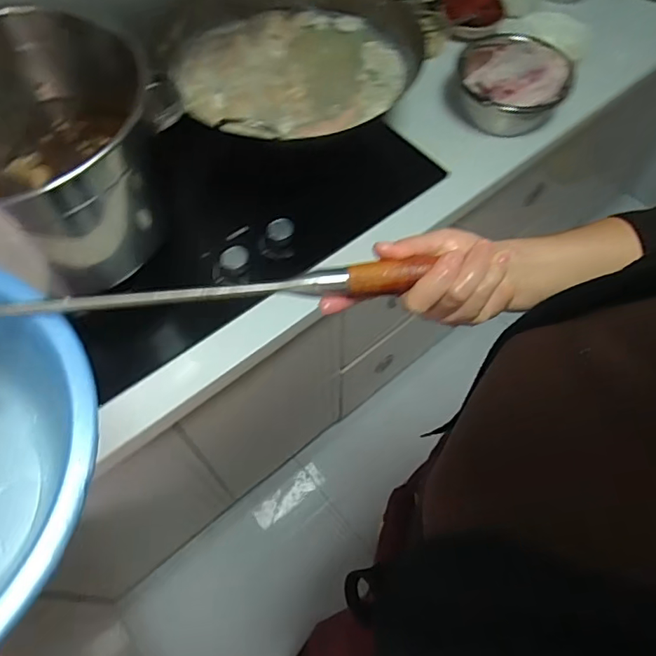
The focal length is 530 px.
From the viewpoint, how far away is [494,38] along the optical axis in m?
1.010

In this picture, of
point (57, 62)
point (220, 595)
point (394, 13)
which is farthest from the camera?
point (220, 595)

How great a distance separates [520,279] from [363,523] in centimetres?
120.4

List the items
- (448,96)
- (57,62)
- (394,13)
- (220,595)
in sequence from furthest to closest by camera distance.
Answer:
(220,595), (448,96), (394,13), (57,62)

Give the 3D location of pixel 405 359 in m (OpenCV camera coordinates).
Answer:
(0.204, 0.082, 1.388)

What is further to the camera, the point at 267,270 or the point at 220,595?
the point at 220,595

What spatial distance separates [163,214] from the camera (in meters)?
0.845

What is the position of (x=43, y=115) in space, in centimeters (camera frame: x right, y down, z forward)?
(-42.3, -31.5, 78.5)

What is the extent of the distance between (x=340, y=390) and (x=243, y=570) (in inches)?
22.32

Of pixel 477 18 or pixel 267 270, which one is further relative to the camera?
pixel 477 18

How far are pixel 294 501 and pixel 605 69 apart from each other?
125.2cm

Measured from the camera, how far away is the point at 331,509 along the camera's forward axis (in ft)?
4.845

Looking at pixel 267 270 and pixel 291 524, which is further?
pixel 291 524

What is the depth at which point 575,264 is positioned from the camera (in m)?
0.445

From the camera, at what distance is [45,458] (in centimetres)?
43.6

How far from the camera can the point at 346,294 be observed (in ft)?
1.273

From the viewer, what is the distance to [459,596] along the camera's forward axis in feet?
1.398

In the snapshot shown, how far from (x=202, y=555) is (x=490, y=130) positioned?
1.218 meters

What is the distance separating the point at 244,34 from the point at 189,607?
51.81 inches

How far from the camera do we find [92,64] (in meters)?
0.776

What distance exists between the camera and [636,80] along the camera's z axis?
1053mm

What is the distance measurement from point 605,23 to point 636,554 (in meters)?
1.080

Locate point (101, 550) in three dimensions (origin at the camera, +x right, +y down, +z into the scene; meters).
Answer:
(-0.543, 0.533, 1.263)
